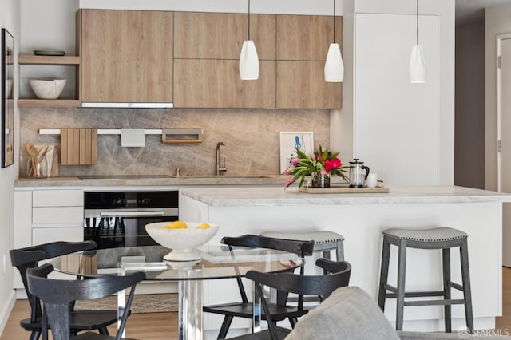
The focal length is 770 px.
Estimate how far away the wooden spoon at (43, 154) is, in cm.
649.2
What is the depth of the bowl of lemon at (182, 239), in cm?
329.9
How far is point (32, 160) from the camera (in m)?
6.465
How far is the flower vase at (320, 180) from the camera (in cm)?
486.7
